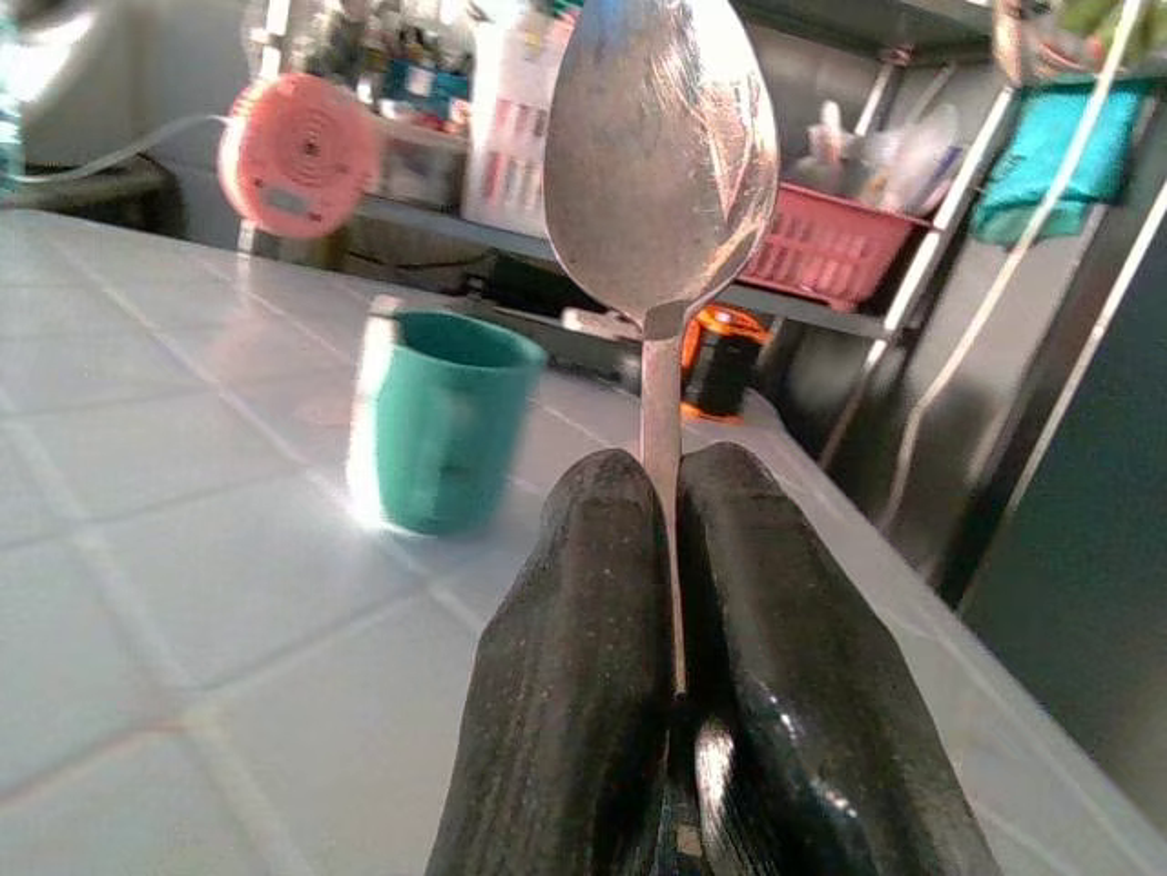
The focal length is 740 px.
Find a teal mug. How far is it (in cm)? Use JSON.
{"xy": [440, 444], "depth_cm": 32.3}
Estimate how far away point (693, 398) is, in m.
0.649
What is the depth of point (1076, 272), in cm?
70.7
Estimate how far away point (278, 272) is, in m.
0.736
